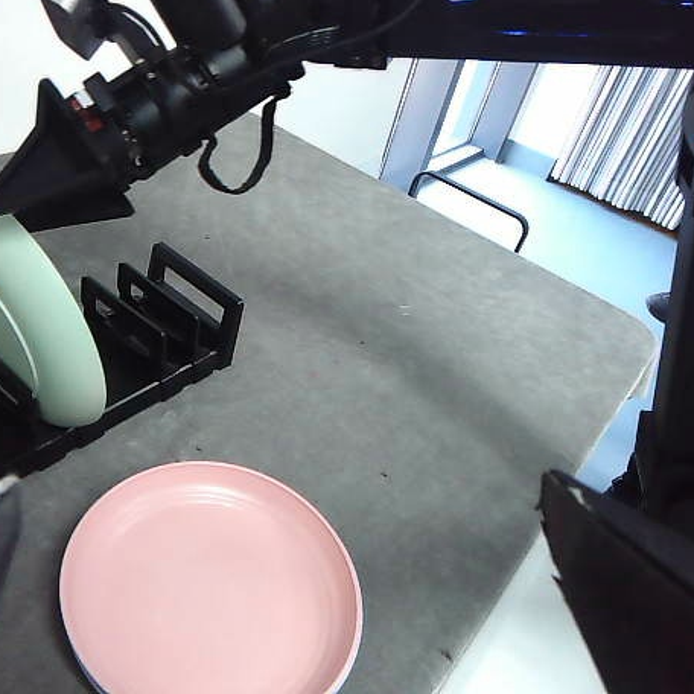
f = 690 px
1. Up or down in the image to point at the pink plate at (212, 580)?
down
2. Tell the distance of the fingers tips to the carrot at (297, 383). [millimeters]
carrot not found
